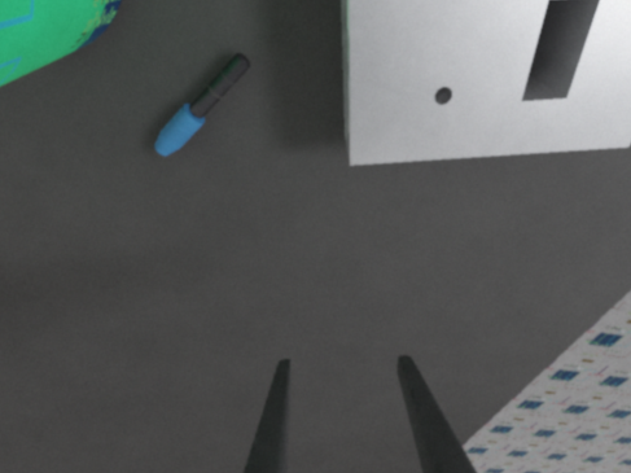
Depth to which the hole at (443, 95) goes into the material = 0.8 centimeters
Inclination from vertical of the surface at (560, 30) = 0°
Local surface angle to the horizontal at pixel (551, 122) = 0°
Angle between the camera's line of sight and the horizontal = 51°
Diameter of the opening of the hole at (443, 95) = 0.6 centimeters
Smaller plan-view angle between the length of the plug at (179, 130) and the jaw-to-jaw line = 42°
